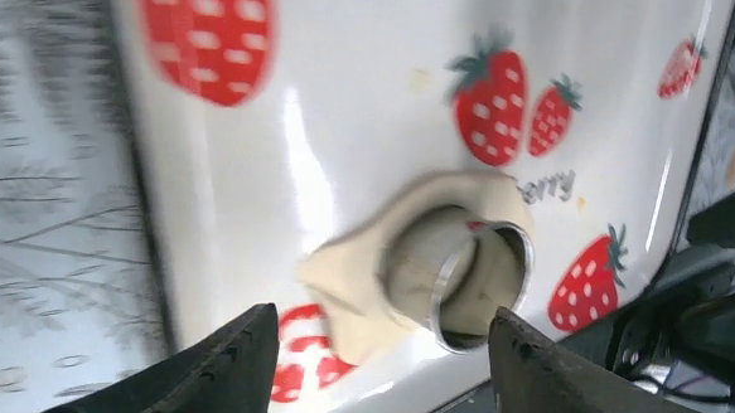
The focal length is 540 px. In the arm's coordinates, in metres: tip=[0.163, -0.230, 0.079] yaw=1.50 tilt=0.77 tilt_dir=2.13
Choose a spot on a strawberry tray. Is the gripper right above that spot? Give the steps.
Strawberry tray: pixel (349, 68)
Spot straight below the gripper: (267, 236)
Error right in the image ≈ 0.037 m
Error up in the image ≈ 0.056 m
Image right, in the arm's axes = (cos(yaw), sin(yaw)) = (cos(1.50), sin(1.50)) = (0.071, 0.997)
Image up, in the arm's axes = (-sin(yaw), cos(yaw)) = (-0.997, 0.071)
Move = error right × image right + error up × image up = 0.037 × (0.071, 0.997) + 0.056 × (-0.997, 0.071) = (-0.053, 0.041) m
New position = tip + move = (0.163, -0.230) + (-0.053, 0.041) = (0.110, -0.189) m
Distance to move = √((-0.053)² + 0.041²) = 0.067 m
Lined up (within 0.02 m)? 0.067 ≥ 0.02, so no
